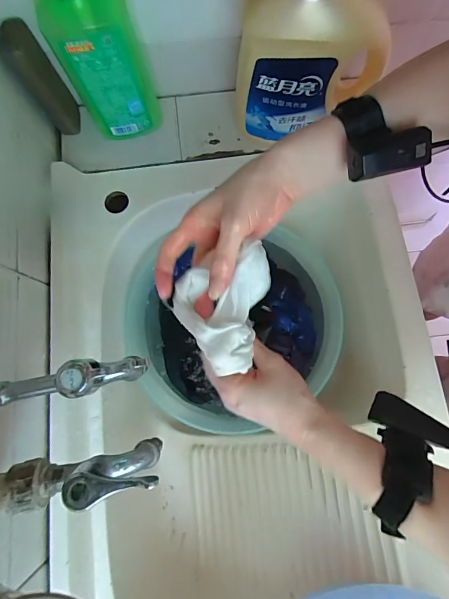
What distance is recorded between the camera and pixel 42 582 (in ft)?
1.315

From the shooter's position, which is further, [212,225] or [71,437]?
[71,437]

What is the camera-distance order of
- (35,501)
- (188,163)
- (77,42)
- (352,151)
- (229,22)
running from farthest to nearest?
(188,163) → (229,22) → (77,42) → (35,501) → (352,151)

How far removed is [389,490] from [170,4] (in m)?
0.545

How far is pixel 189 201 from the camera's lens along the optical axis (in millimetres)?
517

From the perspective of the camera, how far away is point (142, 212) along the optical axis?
1.657 ft

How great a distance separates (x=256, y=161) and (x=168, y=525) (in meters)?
0.550

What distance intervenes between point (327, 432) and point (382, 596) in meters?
0.152

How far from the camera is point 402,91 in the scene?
0.298m

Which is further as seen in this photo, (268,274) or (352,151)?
(268,274)

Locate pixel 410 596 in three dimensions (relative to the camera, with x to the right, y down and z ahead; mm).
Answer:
(162, 256, 327)

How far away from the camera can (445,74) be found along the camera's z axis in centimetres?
28.7

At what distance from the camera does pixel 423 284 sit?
2.208 feet

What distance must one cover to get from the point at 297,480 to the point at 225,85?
0.581m

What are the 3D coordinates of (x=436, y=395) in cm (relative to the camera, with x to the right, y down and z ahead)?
(26.5, 11.8, 44.6)

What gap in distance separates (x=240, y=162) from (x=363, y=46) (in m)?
0.219

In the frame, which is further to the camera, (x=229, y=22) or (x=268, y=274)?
(x=229, y=22)

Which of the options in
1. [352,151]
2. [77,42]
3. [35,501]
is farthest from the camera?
[77,42]

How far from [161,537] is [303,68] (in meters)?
0.665

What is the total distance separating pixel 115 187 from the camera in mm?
519

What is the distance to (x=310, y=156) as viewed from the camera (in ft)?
1.006

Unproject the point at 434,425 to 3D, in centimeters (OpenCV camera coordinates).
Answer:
(18.9, 11.2, 32.3)

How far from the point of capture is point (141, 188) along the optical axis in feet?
1.696
